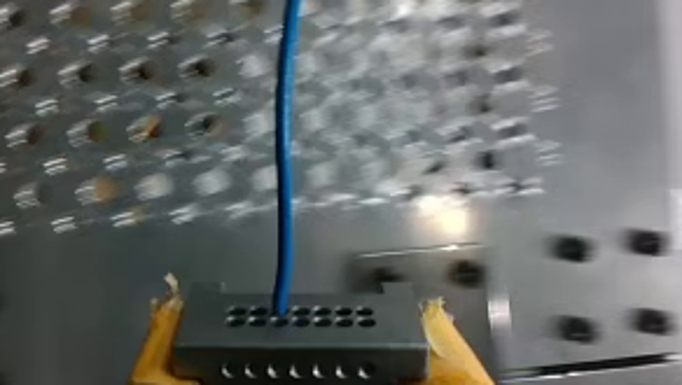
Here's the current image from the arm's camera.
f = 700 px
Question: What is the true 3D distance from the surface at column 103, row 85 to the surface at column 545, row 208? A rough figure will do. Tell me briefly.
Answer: I get 16 cm.

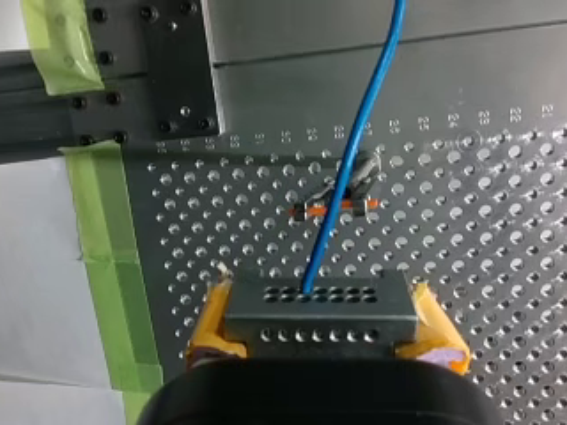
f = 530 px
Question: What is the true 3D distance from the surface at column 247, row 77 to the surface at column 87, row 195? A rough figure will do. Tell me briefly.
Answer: I get 17 cm.

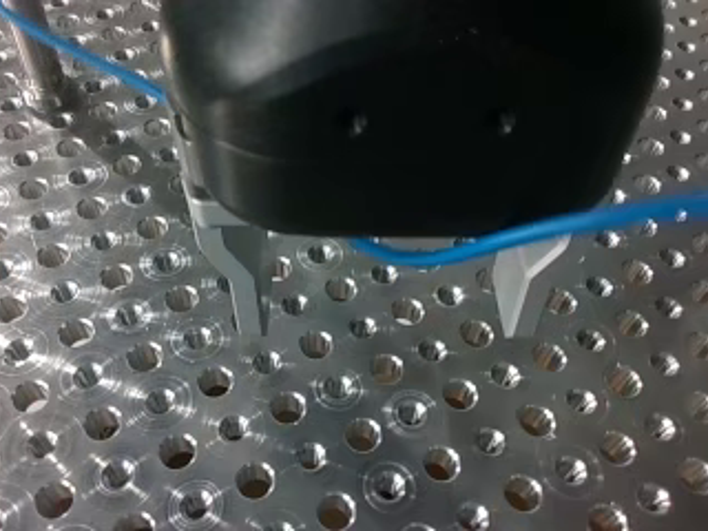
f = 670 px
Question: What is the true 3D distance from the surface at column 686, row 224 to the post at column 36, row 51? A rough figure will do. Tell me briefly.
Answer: I get 22 cm.

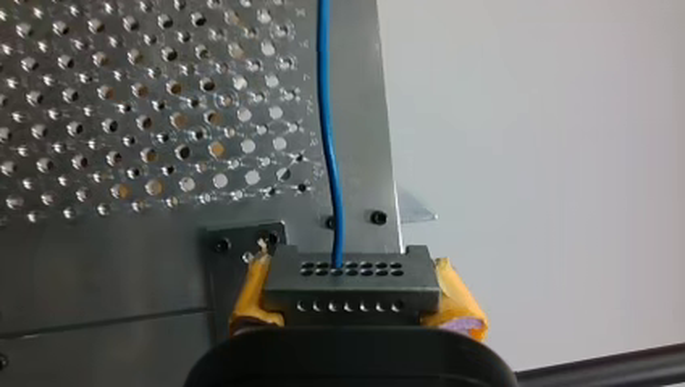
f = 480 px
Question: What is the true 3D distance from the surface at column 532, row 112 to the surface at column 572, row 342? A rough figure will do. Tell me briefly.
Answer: I get 18 cm.

